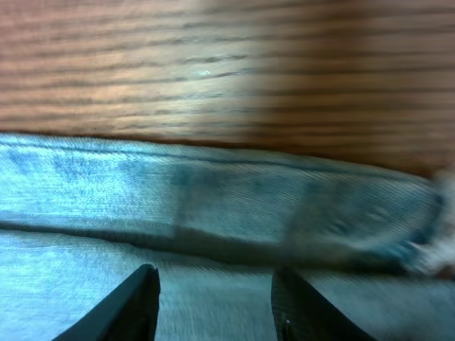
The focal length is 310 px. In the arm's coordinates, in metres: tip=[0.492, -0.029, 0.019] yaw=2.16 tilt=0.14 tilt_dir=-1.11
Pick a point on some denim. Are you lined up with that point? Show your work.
Denim: at (47, 212)
Spot straight below the gripper: (222, 241)
Offset right in the picture: about -0.070 m
Offset up in the picture: about 0.006 m
Picture right, in the arm's axes = (cos(yaw), sin(yaw)) = (cos(2.16), sin(2.16)) = (-0.556, 0.831)
Picture up, in the arm's axes = (-sin(yaw), cos(yaw)) = (-0.831, -0.556)
Move = offset right * picture right + offset up * picture up = -0.070 * (-0.556, 0.831) + 0.006 * (-0.831, -0.556) = (0.034, -0.062) m
New position = tip + move = (0.492, -0.029) + (0.034, -0.062) = (0.526, -0.091) m
Length of the move = sqrt(0.034^2 + (-0.062)^2) = 0.071 m
Lined up (within 0.02 m)? 0.071 >= 0.02, so no
